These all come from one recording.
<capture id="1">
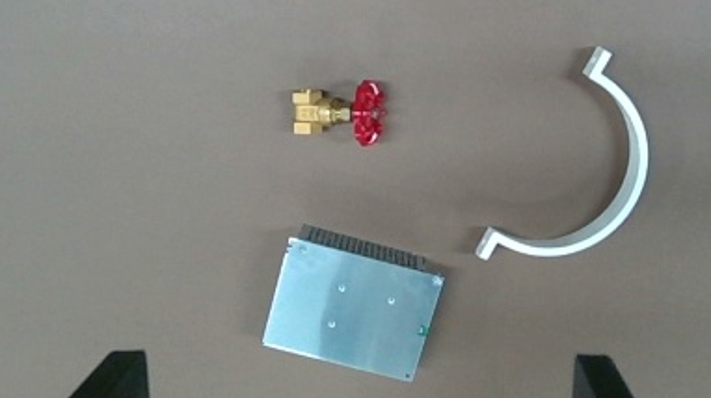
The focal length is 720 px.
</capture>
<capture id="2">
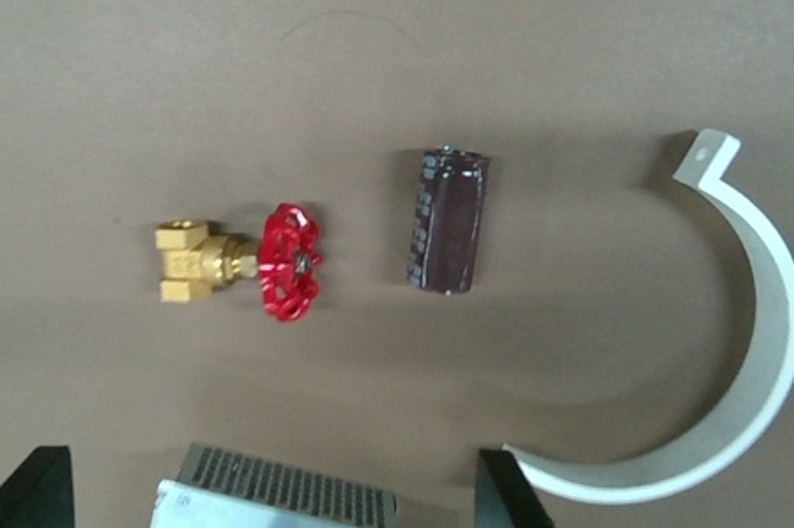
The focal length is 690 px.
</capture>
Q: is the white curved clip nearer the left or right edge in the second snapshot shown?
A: right
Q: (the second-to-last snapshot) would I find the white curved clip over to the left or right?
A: right
